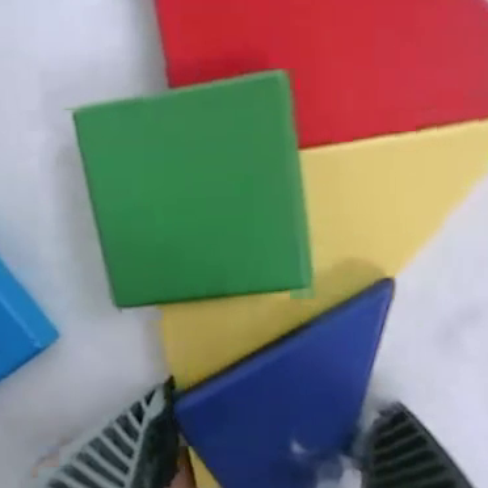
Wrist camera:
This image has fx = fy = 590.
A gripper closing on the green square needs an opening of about 34 millimetres.
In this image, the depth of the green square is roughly 94 millimetres.
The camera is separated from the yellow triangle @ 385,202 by 102 millimetres.
